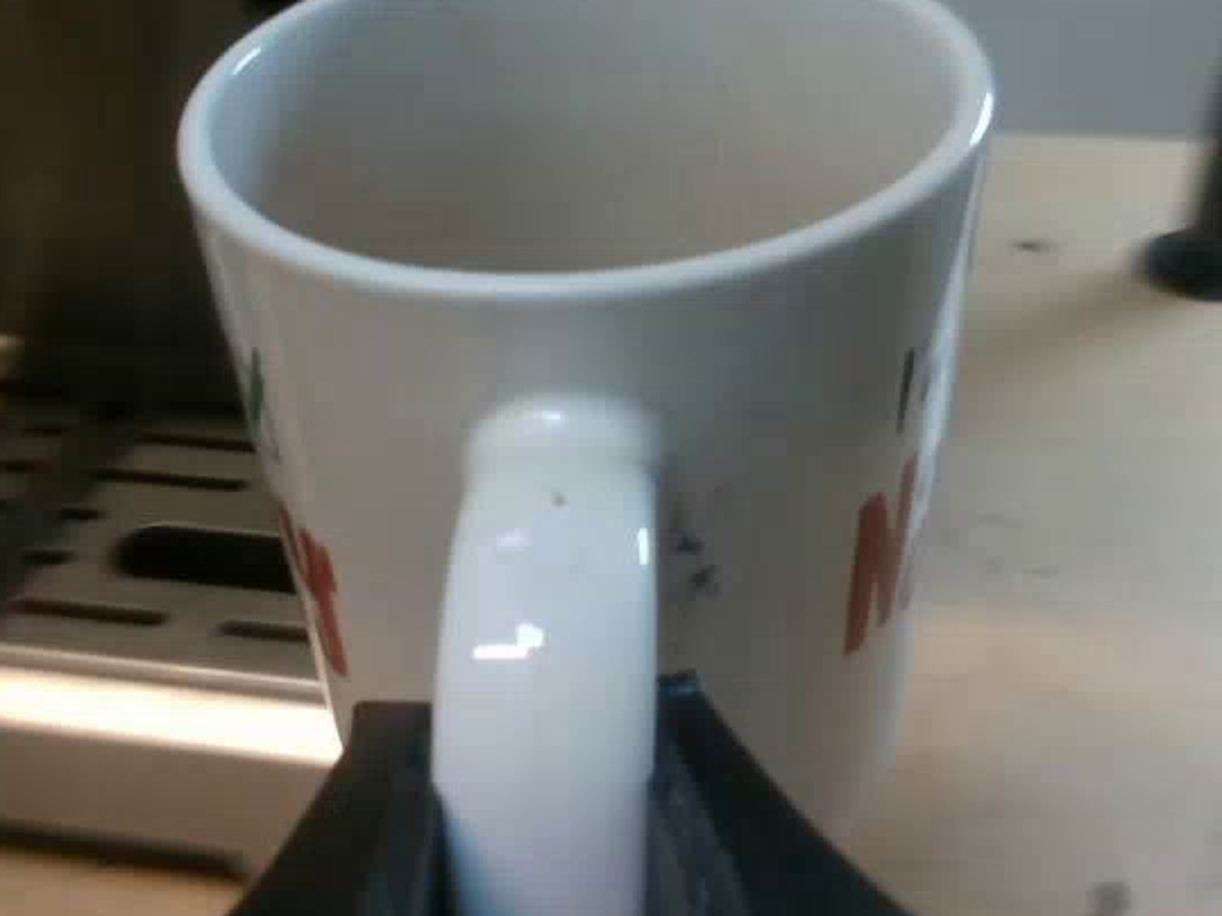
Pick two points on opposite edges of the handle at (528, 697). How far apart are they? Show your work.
Physical span ≈ 1.6 cm
Endpoints: (437, 695), (654, 701)
Span in pixels = √((654 - 437)² + (701 - 695)²) = 217 px
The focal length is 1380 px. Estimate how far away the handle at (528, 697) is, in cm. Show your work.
Distance from the camera = focal length · physical span / span in pixels = 1380 · 1.6 / 217 = 10.2 cm
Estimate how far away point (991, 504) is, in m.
0.42
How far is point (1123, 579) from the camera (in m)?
0.39
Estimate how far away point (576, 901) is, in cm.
9.5
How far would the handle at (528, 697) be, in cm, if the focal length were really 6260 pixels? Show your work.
Distance from the camera = focal length · physical span / span in pixels = 6260 · 1.6 / 217 = 46.2 cm
